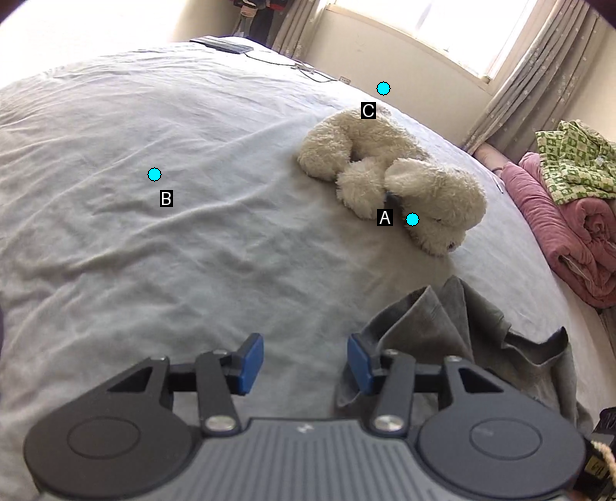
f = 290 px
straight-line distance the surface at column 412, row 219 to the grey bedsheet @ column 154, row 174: 31.6 cm
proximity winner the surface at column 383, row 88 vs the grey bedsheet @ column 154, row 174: the grey bedsheet @ column 154, row 174
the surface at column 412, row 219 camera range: 35.4 cm
